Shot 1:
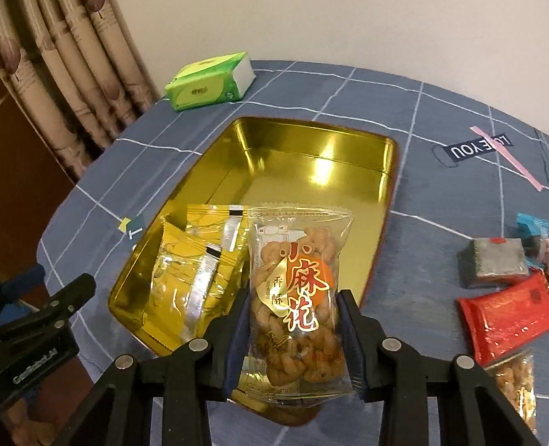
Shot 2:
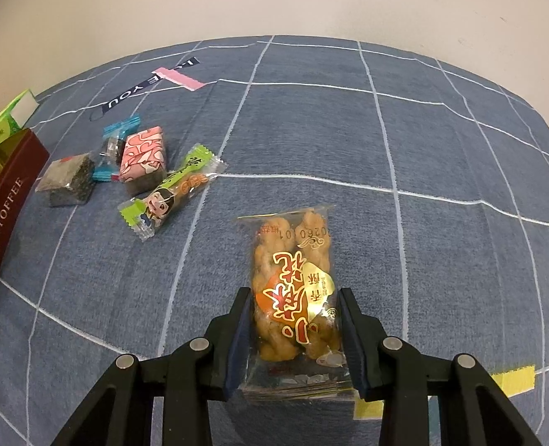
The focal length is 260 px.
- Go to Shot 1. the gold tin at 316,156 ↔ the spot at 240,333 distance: 0.225 m
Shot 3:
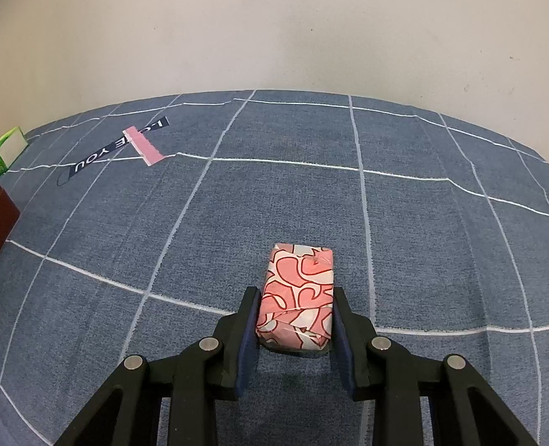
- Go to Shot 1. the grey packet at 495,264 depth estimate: 0.144 m
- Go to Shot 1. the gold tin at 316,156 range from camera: 0.273 m
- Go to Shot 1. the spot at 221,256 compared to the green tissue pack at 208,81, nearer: The spot at 221,256
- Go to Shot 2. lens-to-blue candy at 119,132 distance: 0.169 m
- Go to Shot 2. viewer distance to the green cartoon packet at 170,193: 0.151 m
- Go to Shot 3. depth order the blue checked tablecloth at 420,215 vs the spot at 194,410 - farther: The blue checked tablecloth at 420,215
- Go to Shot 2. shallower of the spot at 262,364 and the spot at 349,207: The spot at 262,364
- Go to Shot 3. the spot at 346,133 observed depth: 0.233 m
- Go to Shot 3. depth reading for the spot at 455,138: 0.232 m
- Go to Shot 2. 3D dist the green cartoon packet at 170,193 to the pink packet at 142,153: 0.042 m
